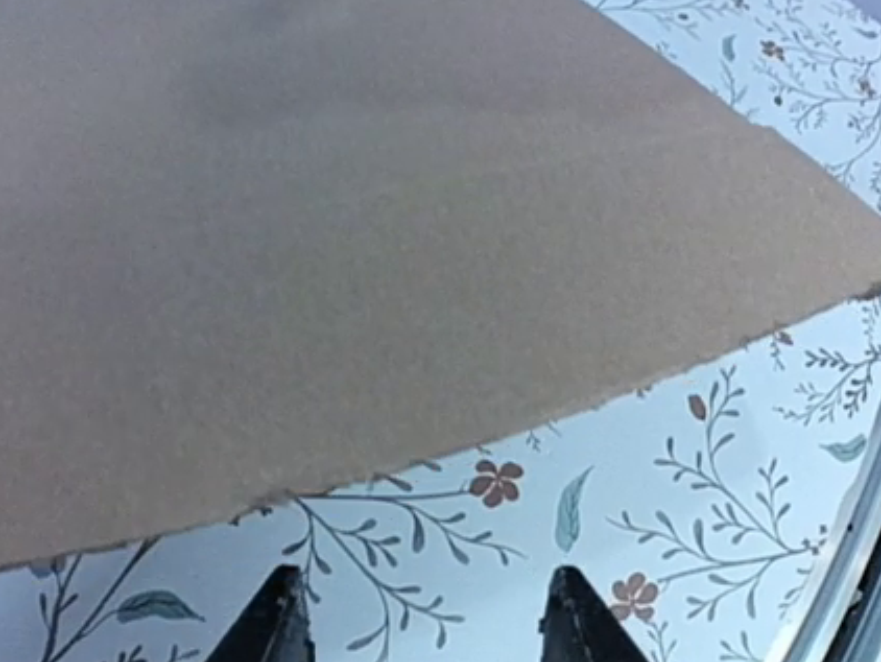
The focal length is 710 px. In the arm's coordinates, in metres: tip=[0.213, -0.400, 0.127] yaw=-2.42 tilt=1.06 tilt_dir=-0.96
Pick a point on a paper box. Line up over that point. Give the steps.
Paper box: pixel (170, 245)
Where the gripper would land: (354, 639)
Gap right in the image ≈ -0.048 m
Gap up in the image ≈ 0.061 m
Image right, in the arm's axes = (cos(yaw), sin(yaw)) = (cos(-2.42), sin(-2.42)) = (-0.751, -0.661)
Image up, in the arm's axes = (-sin(yaw), cos(yaw)) = (0.661, -0.751)
Move = gap right × image right + gap up × image up = -0.048 × (-0.751, -0.661) + 0.061 × (0.661, -0.751) = (0.076, -0.014) m
Goal = tip + move = (0.213, -0.400) + (0.076, -0.014) = (0.289, -0.414) m
Distance to move = √(0.076² + (-0.014)²) = 0.077 m
Already lined up (within 0.02 m)? 0.077 ≥ 0.02, so no
